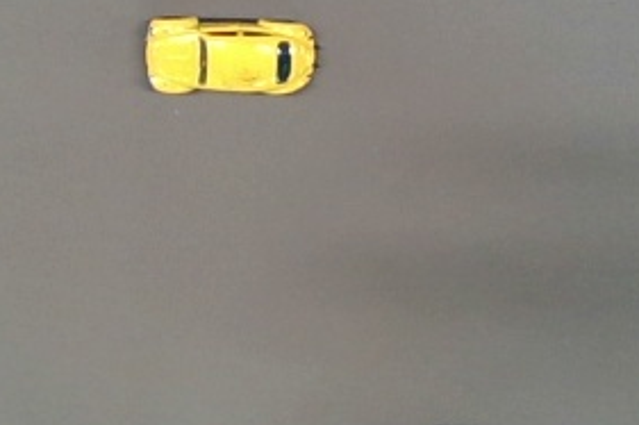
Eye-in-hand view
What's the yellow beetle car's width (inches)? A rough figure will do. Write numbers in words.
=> two inches
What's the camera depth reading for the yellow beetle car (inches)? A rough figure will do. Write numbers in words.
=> twenty-one inches
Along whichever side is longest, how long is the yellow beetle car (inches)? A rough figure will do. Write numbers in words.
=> four inches
